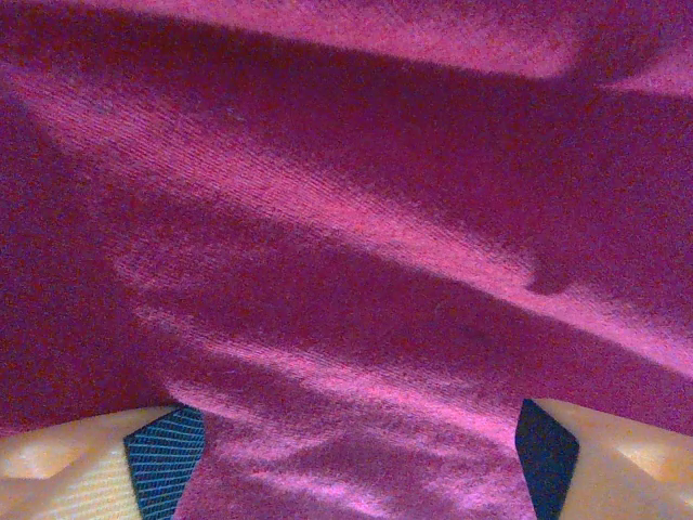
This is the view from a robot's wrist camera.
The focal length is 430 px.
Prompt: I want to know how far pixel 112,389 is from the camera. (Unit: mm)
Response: Close to 80 millimetres.

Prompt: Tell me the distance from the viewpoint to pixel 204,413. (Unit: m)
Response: Close to 0.088 metres.

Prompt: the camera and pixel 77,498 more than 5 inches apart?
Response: nope

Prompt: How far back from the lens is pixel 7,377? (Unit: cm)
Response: The camera is 7.5 centimetres from pixel 7,377.

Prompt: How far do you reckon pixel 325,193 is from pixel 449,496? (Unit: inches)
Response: Around 4.0 inches.

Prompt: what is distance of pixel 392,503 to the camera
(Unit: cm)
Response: It's about 11.8 centimetres away.

